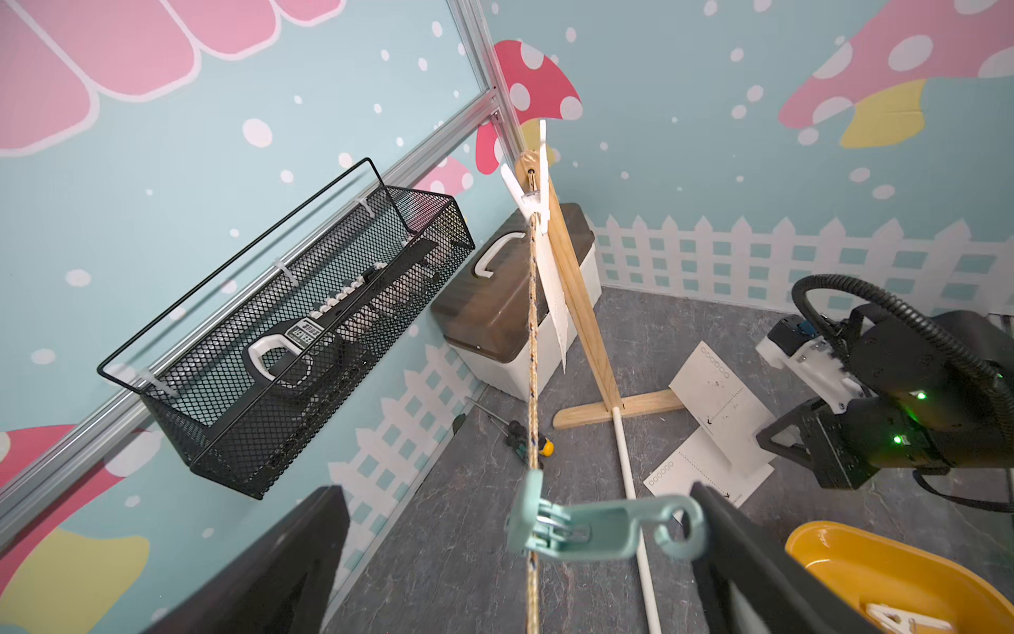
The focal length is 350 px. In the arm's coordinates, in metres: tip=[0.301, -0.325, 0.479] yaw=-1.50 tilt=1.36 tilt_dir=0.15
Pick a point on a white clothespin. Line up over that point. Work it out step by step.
White clothespin: at (533, 201)
Going straight down, the gripper lands: below the image
Gap right in the image ≈ 0.012 m
Gap up in the image ≈ 0.206 m
Image right, in the arm's axes = (cos(yaw), sin(yaw)) = (cos(-1.50), sin(-1.50)) = (0.071, -0.997)
Image up, in the arm's axes = (-sin(yaw), cos(yaw)) = (0.997, 0.071)
Move = gap right × image right + gap up × image up = 0.012 × (0.071, -0.997) + 0.206 × (0.997, 0.071) = (0.206, 0.003) m
Goal = tip + move = (0.301, -0.325) + (0.206, 0.003) = (0.507, -0.322) m
Distance to move = √(0.206² + 0.003²) = 0.206 m
Already lined up (within 0.02 m)? 0.206 ≥ 0.02, so no
